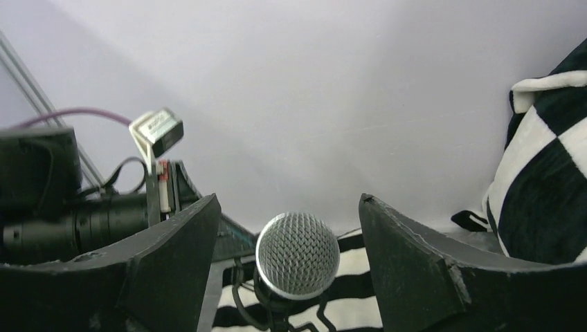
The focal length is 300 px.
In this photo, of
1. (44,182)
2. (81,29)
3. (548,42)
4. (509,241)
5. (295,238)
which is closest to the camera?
(295,238)

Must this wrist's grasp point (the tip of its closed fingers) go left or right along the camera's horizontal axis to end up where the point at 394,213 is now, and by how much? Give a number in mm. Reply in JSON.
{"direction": "right", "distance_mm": 41}

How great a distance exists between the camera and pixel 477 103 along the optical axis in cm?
49.1

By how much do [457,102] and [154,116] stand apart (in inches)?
18.31

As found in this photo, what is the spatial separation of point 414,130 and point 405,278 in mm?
503

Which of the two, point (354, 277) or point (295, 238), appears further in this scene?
point (354, 277)

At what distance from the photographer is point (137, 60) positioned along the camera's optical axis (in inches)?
25.14

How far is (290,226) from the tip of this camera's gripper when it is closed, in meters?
0.034

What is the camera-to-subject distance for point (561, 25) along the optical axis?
1.346ft

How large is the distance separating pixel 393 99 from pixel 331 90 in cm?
11.1

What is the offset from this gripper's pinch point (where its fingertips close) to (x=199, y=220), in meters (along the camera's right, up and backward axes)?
(-0.034, -0.004, 0.033)

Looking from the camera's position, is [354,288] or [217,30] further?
[217,30]

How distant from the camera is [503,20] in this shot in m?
0.426

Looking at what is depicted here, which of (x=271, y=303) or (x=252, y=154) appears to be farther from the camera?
(x=252, y=154)

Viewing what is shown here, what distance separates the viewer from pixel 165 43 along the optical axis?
0.601m

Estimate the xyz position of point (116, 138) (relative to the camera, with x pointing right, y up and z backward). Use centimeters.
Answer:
(-45.9, 7.4, -77.9)

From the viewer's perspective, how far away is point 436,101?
0.508 meters

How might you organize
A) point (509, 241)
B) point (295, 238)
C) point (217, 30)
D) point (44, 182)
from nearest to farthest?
point (295, 238) < point (44, 182) < point (509, 241) < point (217, 30)

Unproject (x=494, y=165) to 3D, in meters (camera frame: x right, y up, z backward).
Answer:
(0.364, 0.002, -0.534)

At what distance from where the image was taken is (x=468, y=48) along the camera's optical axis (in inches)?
17.92

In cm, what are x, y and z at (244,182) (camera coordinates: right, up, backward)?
(-11.5, -3.7, -72.8)

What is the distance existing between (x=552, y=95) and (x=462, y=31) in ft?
0.495

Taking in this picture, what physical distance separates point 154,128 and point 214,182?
47.6 cm

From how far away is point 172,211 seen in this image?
27.0 cm

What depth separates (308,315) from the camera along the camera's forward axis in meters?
0.486

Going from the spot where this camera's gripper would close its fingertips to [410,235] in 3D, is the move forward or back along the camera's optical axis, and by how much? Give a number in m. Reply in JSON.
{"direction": "back", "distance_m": 0.057}

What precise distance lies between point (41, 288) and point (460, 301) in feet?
0.248
